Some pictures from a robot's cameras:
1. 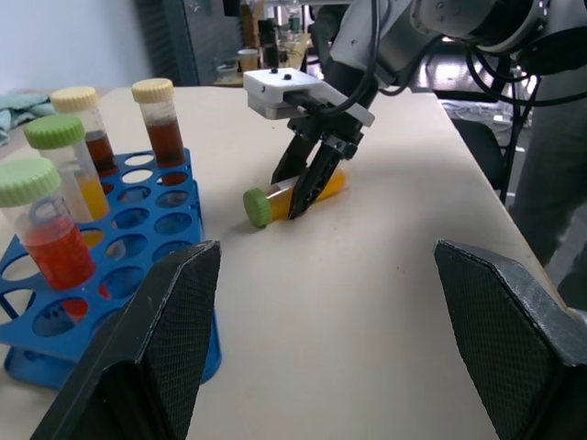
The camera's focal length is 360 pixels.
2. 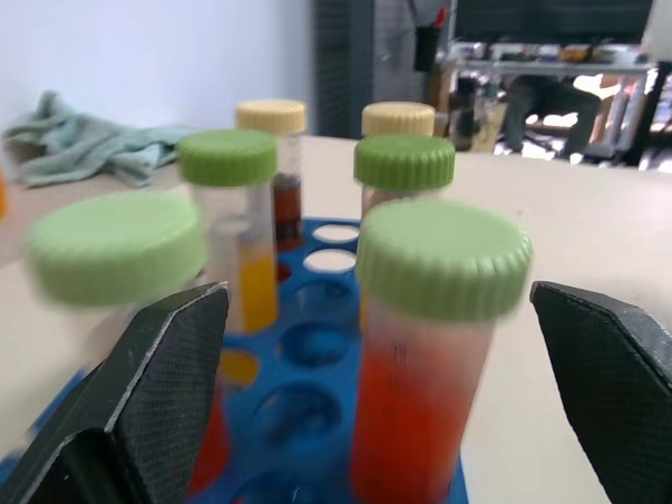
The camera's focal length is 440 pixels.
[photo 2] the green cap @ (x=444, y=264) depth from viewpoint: 8 cm
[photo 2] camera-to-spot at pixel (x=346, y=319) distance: 18 cm
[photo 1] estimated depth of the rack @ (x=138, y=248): 25 cm
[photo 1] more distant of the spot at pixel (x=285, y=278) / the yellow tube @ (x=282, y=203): the yellow tube @ (x=282, y=203)
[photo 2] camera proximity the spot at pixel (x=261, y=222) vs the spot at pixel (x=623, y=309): the spot at pixel (x=623, y=309)
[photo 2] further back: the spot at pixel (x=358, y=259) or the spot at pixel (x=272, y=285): the spot at pixel (x=272, y=285)
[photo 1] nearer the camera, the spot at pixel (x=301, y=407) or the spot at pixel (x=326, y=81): the spot at pixel (x=301, y=407)
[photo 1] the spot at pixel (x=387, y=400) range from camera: 20 cm
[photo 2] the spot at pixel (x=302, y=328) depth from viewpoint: 18 cm
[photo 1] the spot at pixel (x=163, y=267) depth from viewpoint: 8 cm
